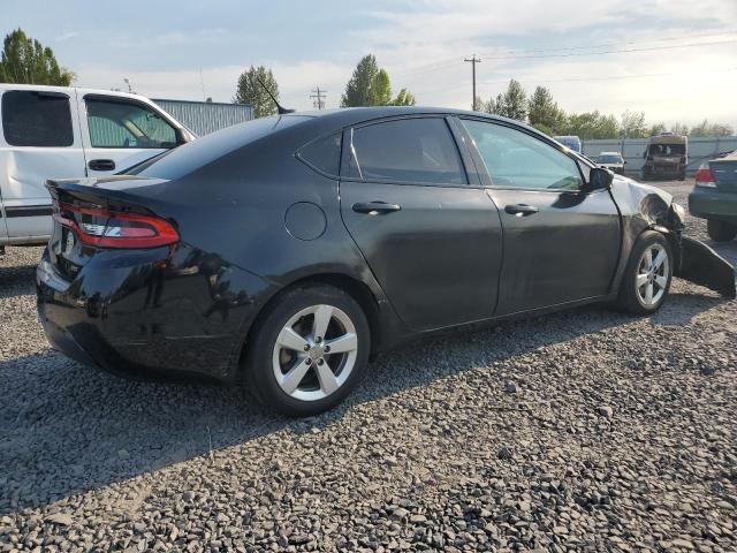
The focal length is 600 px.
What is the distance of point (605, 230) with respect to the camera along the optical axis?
4211mm

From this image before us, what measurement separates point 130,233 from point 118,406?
40.7 inches

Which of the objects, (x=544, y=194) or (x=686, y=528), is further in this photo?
(x=544, y=194)

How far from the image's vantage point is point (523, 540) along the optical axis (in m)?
2.06

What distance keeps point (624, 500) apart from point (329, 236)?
1.68 meters

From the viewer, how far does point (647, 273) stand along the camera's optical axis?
4.61 metres

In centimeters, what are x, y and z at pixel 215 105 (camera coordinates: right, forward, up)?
(-663, 2600, 743)

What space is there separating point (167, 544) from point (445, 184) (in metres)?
2.28

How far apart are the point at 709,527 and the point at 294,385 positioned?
178cm

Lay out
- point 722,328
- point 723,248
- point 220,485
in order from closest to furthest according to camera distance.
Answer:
point 220,485
point 722,328
point 723,248

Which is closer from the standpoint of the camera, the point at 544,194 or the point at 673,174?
the point at 544,194

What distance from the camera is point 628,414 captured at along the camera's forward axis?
2.99 meters

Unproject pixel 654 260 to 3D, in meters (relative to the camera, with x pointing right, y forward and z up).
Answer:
(2.24, 4.68, 0.12)

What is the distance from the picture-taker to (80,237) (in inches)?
106

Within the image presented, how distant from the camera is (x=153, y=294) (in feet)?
8.36

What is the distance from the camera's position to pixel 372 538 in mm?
2076

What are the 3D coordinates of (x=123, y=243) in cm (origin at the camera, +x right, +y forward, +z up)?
(-105, 256, 14)

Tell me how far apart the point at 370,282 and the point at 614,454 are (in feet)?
4.51

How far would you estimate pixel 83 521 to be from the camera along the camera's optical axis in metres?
2.16

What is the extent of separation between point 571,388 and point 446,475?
1.17 metres

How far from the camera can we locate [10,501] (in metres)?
2.26

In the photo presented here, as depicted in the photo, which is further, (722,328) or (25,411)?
(722,328)

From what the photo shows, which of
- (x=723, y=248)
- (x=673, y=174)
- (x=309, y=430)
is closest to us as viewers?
(x=309, y=430)
